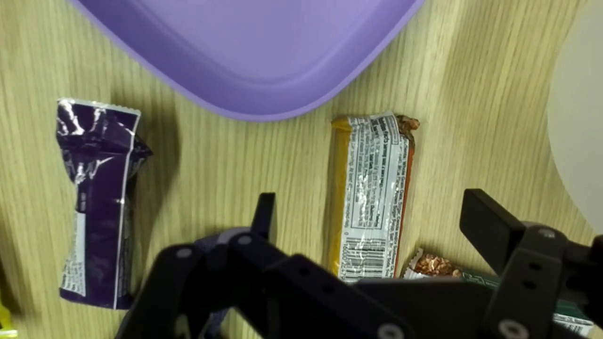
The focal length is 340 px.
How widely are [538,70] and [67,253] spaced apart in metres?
0.320

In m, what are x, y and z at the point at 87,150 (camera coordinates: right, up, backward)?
(-0.113, 0.008, -0.179)

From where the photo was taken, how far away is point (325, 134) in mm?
211

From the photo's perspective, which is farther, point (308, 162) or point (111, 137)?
point (308, 162)

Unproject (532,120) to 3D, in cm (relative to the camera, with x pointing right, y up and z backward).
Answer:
(13.9, 2.8, -21.0)

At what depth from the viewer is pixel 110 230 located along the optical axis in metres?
0.193

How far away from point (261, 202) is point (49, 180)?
16.3 cm

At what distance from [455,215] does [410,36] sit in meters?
0.117

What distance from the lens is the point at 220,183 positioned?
0.720ft

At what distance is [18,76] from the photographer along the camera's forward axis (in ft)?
0.660

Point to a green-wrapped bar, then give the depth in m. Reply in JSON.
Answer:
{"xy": [435, 264], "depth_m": 0.221}

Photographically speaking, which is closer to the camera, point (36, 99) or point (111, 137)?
point (111, 137)

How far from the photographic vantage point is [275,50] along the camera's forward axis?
0.645 feet

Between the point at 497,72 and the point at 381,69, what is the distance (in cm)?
6.8

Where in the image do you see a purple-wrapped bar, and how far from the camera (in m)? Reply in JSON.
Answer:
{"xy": [101, 203], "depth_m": 0.183}

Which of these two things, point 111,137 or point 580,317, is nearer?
point 111,137

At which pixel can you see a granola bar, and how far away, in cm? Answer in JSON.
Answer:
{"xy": [371, 188], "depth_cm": 19.3}

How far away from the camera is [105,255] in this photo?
0.200m

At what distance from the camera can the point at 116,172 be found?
18.1cm

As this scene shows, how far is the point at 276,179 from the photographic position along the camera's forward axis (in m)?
0.219
